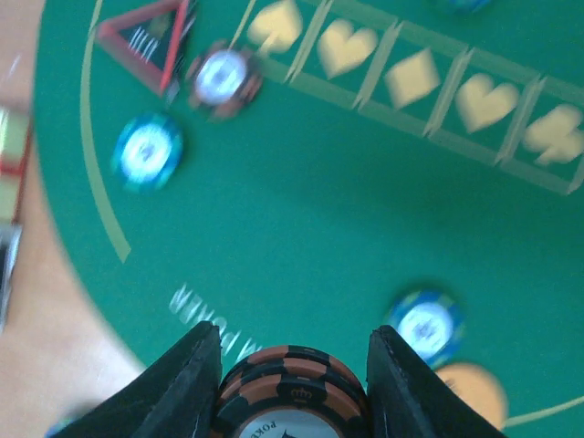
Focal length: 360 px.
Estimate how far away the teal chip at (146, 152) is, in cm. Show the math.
Actual size ≈ 4.0 cm
Edges: (118, 138), (176, 167)
Apparent size = √((176 − 118)² + (167 − 138)²) = 65 px
Distance = focal length × actual size / apparent size = 360 × 4.0 / 65 = 22.2 cm
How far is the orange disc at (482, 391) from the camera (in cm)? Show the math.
Actual size ≈ 4.0 cm
Edges: (452, 365), (506, 413)
Apparent size = √((506 − 452)² + (413 − 365)²) = 72 px
Distance = focal length × actual size / apparent size = 360 × 4.0 / 72 = 20.0 cm
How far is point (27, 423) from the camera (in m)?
0.220
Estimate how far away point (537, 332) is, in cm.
20.3
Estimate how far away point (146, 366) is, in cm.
21.6
